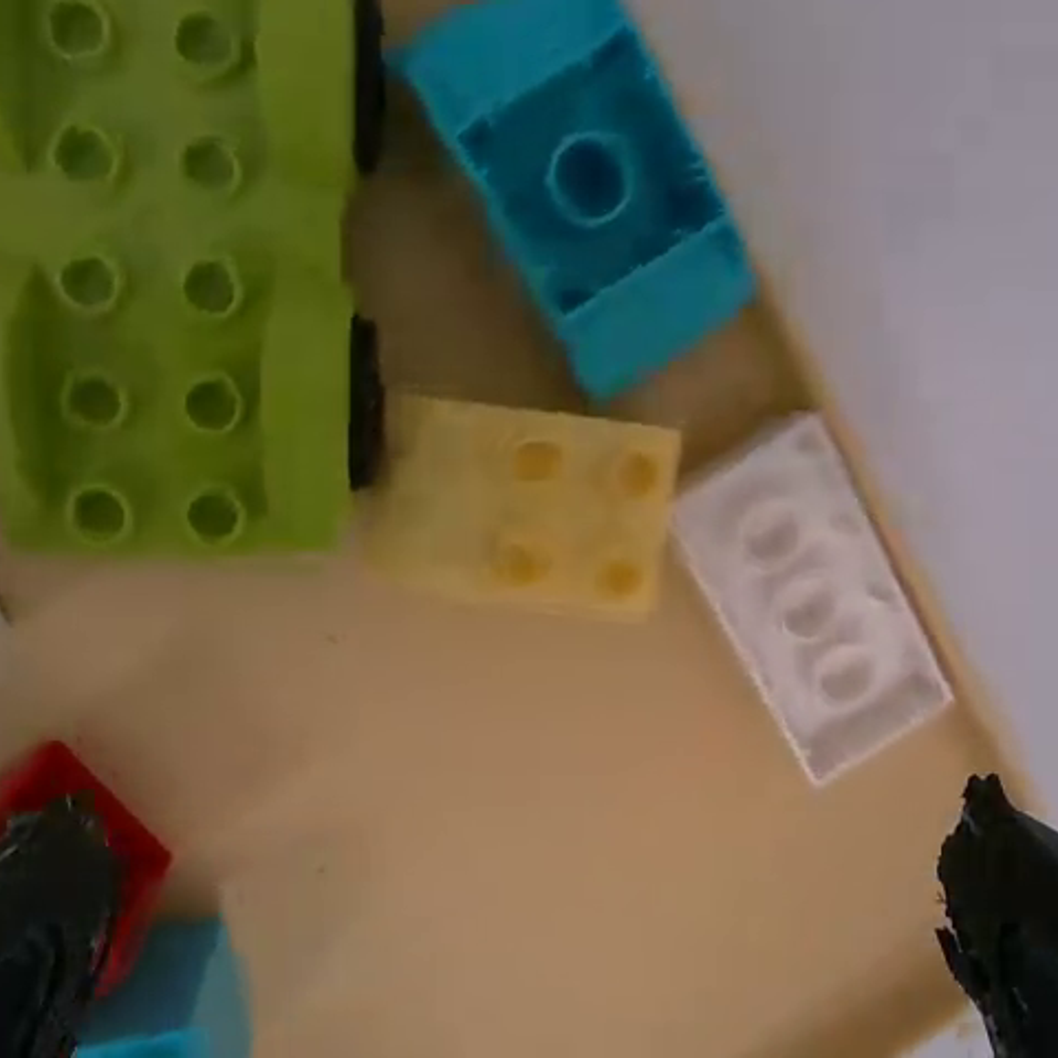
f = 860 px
Input: Give your best guess for how wide the white plastic block at pixel x=812, y=598 is. Round it.
Output: Approximately 0.03 m.
Input: Distance of the small pale yellow plastic block at pixel x=525, y=510 from the lens? Round it.
Output: Approximately 0.14 m.
Input: Along the viewing direction, how far away is the white plastic block at pixel x=812, y=598? Round it.
Output: Approximately 0.16 m.
